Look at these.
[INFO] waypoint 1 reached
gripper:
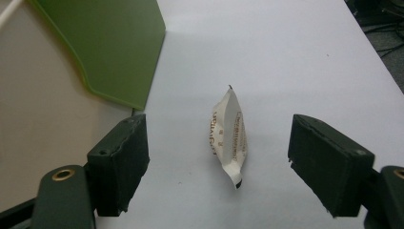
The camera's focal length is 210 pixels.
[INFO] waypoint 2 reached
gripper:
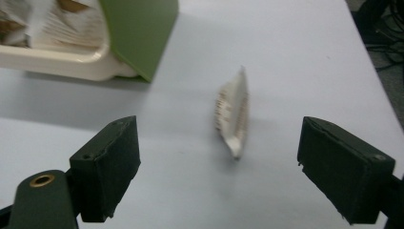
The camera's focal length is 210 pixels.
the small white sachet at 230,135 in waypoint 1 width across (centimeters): 2.7
